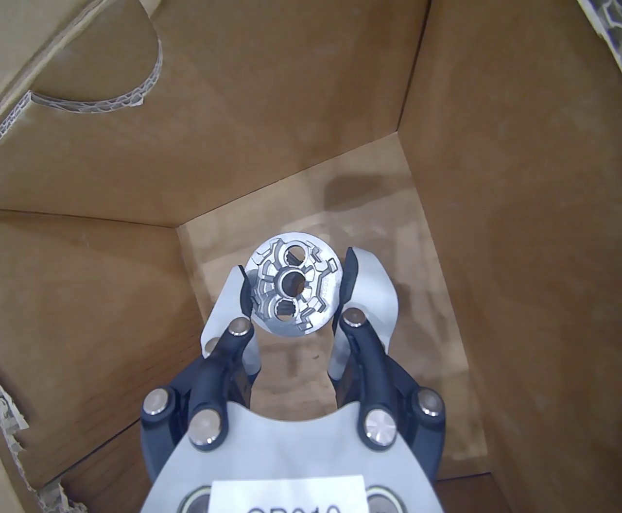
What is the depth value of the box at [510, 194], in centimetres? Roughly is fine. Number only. 8
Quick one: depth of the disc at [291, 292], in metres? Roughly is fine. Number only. 0.12
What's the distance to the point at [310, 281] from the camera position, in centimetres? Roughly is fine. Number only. 12
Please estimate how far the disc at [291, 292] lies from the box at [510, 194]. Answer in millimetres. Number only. 97
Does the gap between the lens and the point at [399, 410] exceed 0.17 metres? Nope.
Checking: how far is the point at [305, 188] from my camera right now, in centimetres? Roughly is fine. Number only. 20
